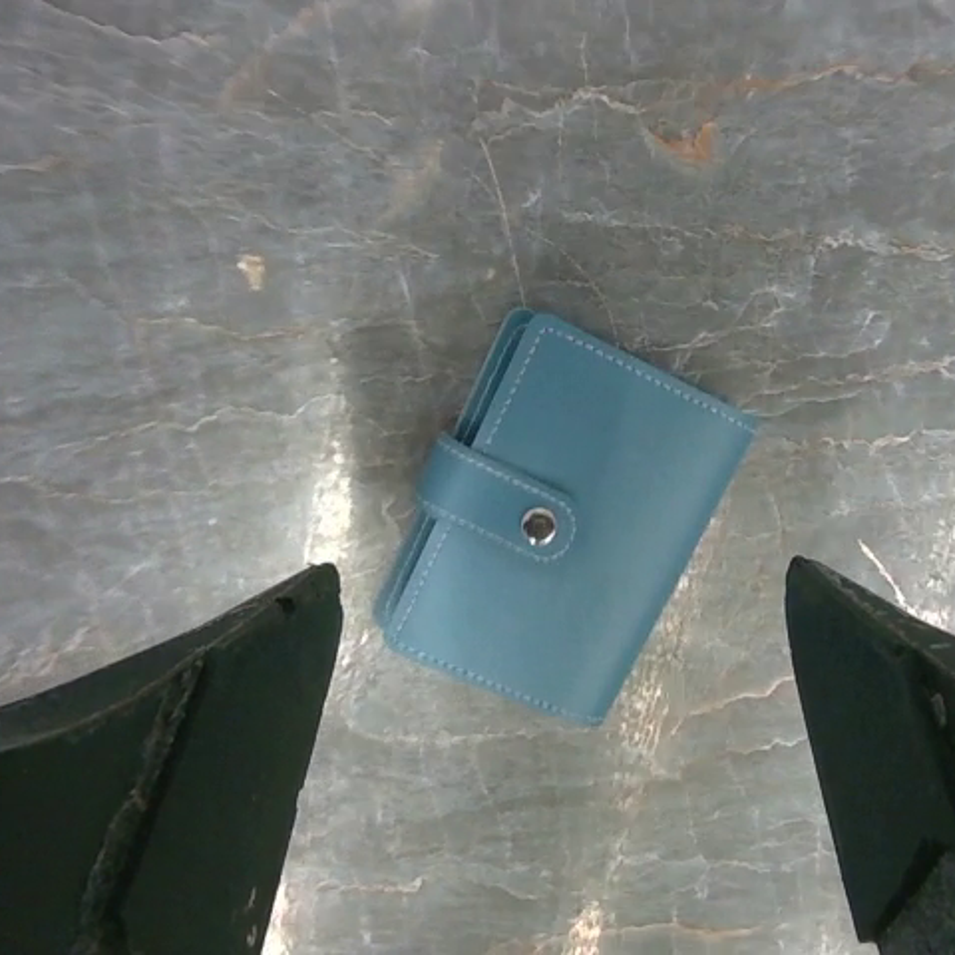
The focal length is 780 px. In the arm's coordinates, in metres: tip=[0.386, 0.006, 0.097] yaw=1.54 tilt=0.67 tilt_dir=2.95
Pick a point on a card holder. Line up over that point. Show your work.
Card holder: pixel (573, 486)
Going straight down, the gripper lands at: (531, 503)
Gap right in the picture ≈ 0.012 m
Gap up in the picture ≈ 0.003 m
Picture right, in the arm's axes = (cos(yaw), sin(yaw)) = (cos(1.54), sin(1.54)) = (0.031, 1.000)
Picture up, in the arm's axes = (-sin(yaw), cos(yaw)) = (-1.000, 0.031)
Move = gap right × picture right + gap up × picture up = 0.012 × (0.031, 1.000) + 0.003 × (-1.000, 0.031) = (-0.003, 0.012) m
New position = tip + move = (0.386, 0.006) + (-0.003, 0.012) = (0.383, 0.018) m
Distance to move = √((-0.003)² + 0.012²) = 0.012 m
Lined up before the move (within 0.02 m)? 0.012 < 0.02, so yes
